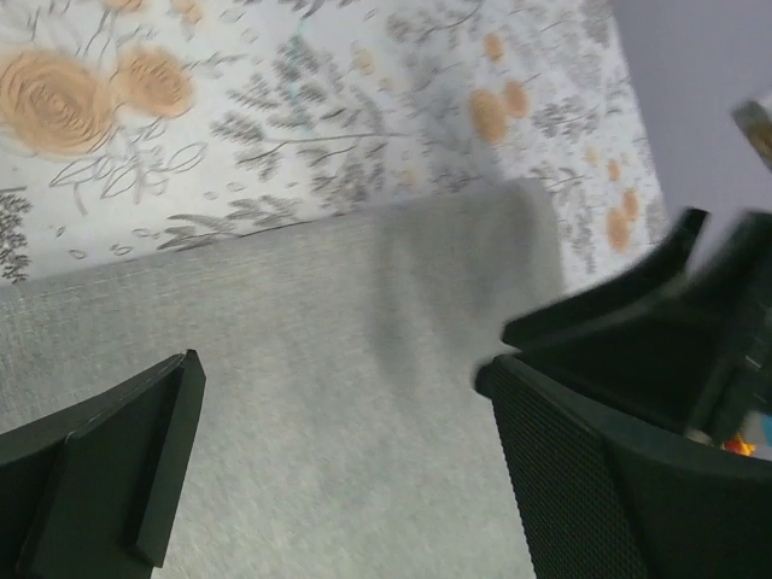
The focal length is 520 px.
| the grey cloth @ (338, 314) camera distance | 25.6 cm |
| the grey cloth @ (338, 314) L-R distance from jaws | 0.4 cm left |
